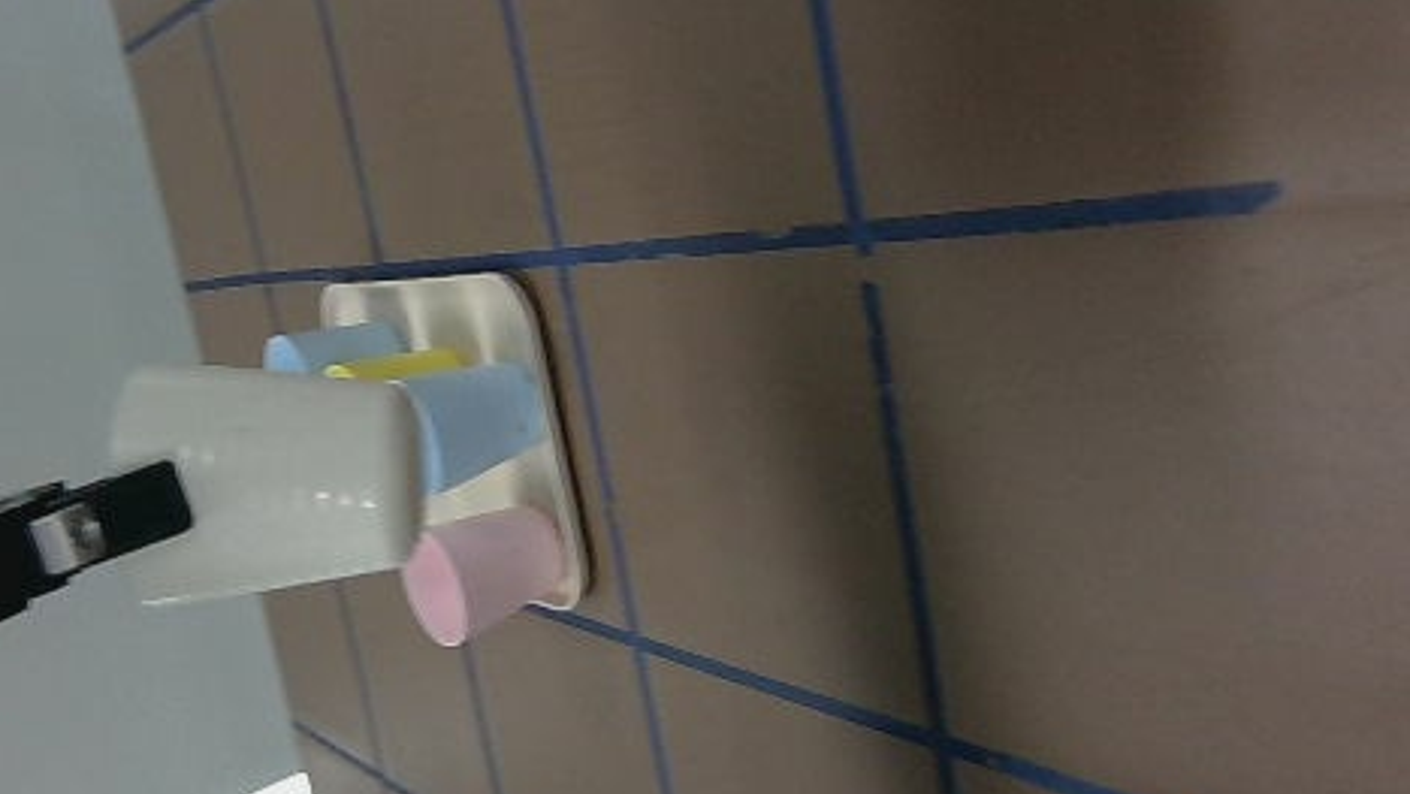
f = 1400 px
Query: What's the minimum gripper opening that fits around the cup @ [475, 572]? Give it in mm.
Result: Roughly 67 mm.
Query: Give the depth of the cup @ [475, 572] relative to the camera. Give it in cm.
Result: It's roughly 84.6 cm from the lens.
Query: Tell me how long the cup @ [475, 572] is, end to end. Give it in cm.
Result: Approximately 10.3 cm.
